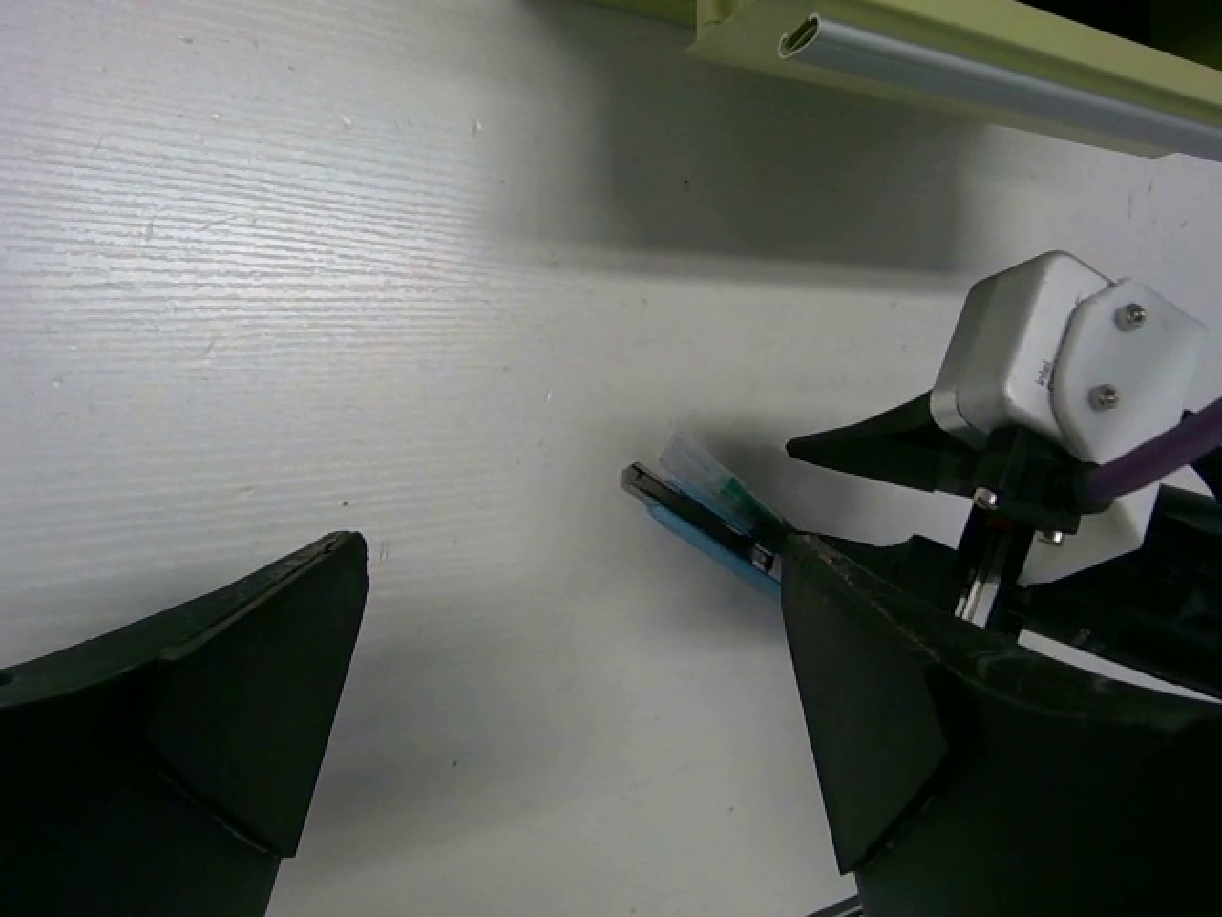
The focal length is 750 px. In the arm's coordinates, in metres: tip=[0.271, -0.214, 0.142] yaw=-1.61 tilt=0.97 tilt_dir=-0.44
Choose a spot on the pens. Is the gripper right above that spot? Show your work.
Pens: pixel (701, 507)
Where the gripper would land: (400, 507)
Offset right in the image ≈ 0.125 m
Offset up in the image ≈ -0.004 m
Image right, in the arm's axes = (cos(yaw), sin(yaw)) = (cos(-1.61), sin(-1.61)) = (-0.039, -0.999)
Image up, in the arm's axes = (-sin(yaw), cos(yaw)) = (0.999, -0.039)
Move = offset right × image right + offset up × image up = 0.125 × (-0.039, -0.999) + (-0.004) × (0.999, -0.039) = (-0.009, -0.125) m
Target = tip + move = (0.271, -0.214) + (-0.009, -0.125) = (0.262, -0.339) m
Distance to move = √((-0.009)² + (-0.125)²) = 0.125 m
Lined up (within 0.02 m)? 0.125 ≥ 0.02, so no
